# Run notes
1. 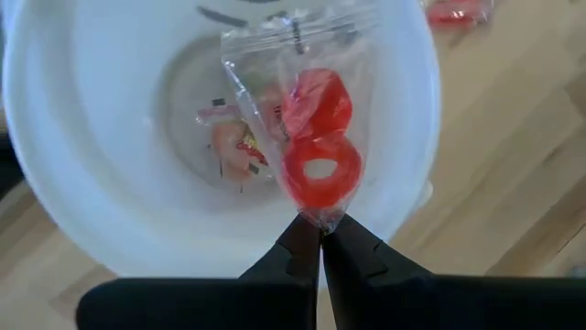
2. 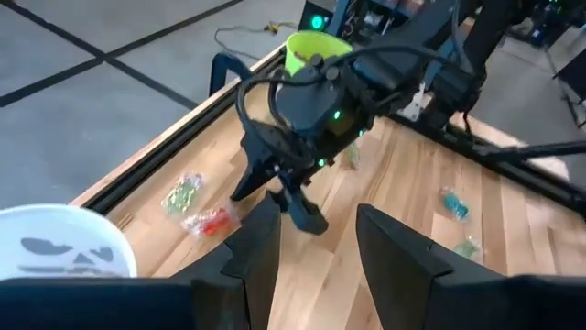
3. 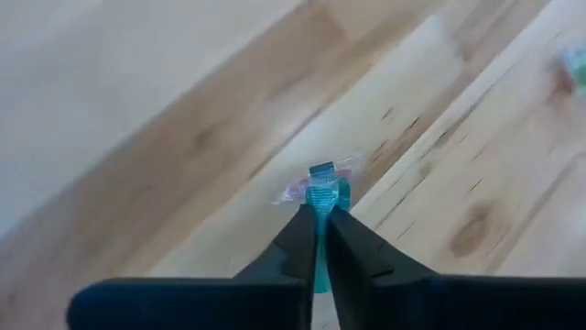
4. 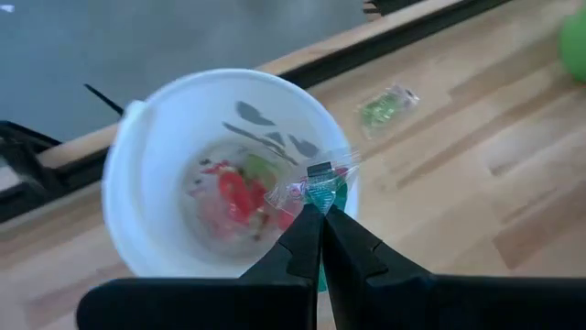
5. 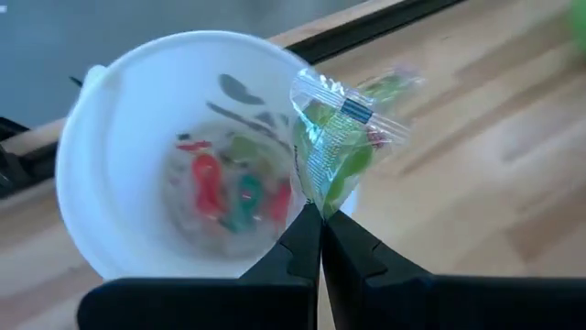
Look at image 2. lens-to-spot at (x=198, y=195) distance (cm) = 41
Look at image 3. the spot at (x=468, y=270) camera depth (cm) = 17
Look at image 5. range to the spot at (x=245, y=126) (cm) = 25
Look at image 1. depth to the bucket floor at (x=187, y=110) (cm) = 20
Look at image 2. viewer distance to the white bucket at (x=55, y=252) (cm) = 27
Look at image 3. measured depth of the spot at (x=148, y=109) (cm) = 11
